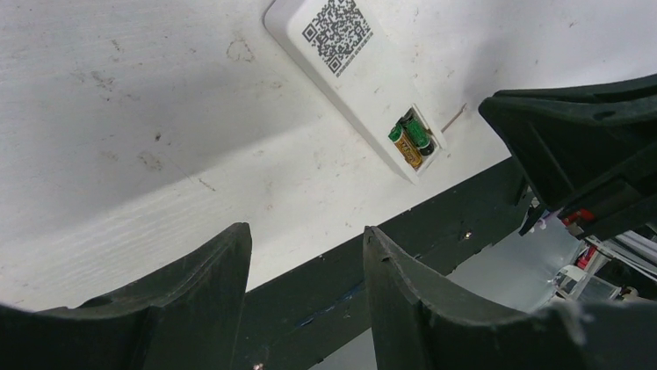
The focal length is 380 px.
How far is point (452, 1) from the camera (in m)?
0.216
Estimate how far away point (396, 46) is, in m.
0.208
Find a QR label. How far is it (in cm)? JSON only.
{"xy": [338, 33], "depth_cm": 15.6}
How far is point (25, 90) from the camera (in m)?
0.122
